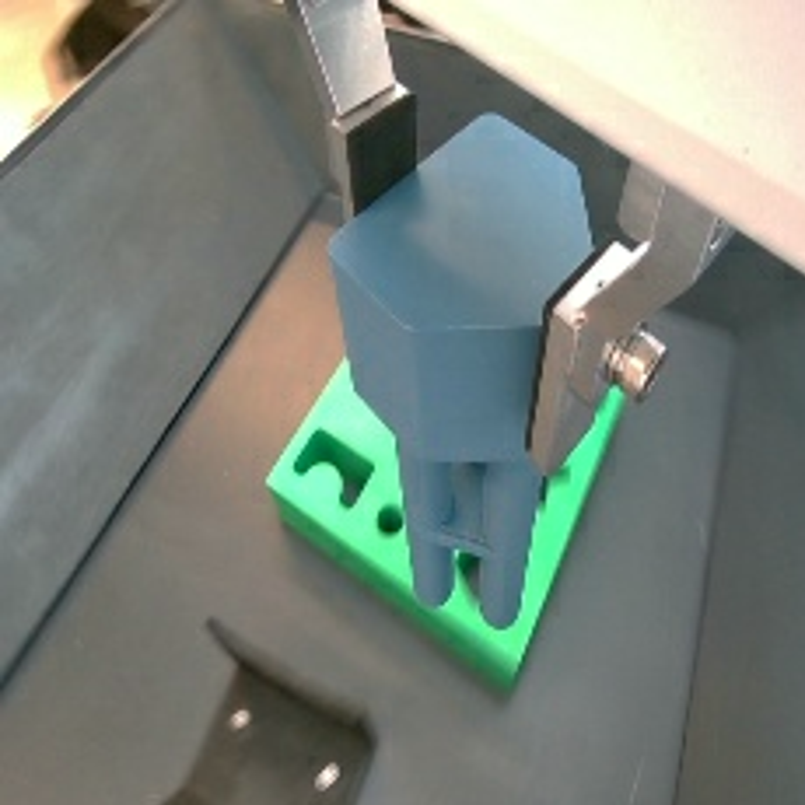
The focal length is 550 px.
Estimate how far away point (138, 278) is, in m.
0.525
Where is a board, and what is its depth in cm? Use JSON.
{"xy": [351, 474], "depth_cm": 48.5}
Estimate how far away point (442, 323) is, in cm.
12.9
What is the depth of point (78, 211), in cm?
50.0
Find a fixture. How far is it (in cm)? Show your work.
Location: (253, 771)
Endpoints: (202, 750), (355, 800)
Size in the image = √((355 − 202)² + (800 − 750)²) = 161 px
Actual size ≈ 11.8 cm
Depth = focal length × actual size / size in the image = 550 × 11.8 / 161 = 40.3 cm
